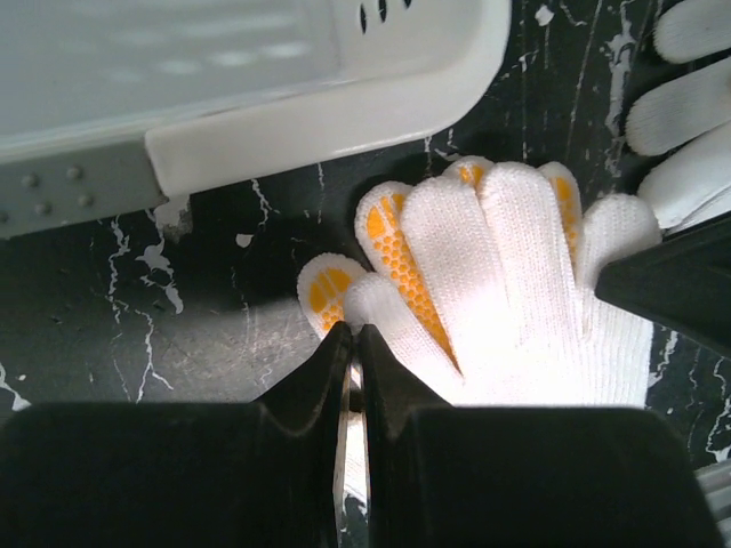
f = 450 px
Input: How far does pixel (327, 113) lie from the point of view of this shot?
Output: 7.5 cm
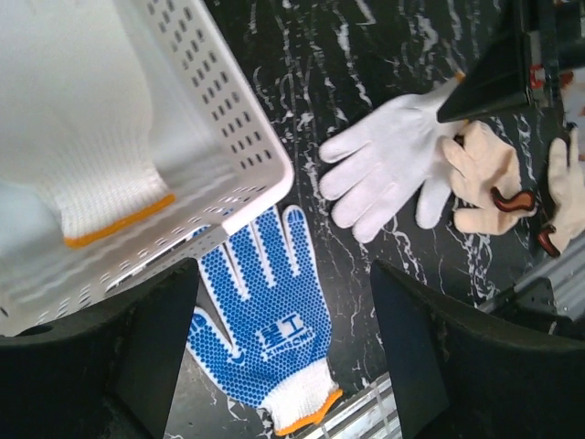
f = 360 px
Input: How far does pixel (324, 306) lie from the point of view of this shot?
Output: 35.5 cm
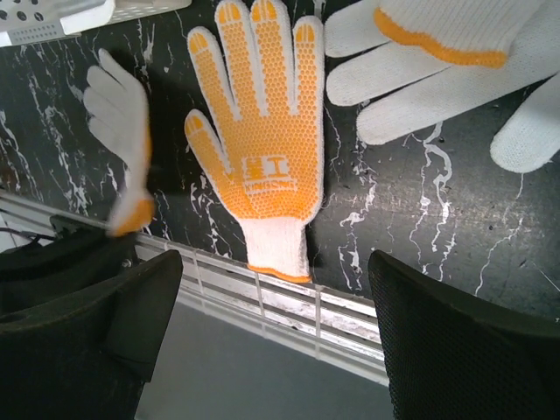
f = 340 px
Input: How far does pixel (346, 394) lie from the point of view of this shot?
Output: 36.7 cm
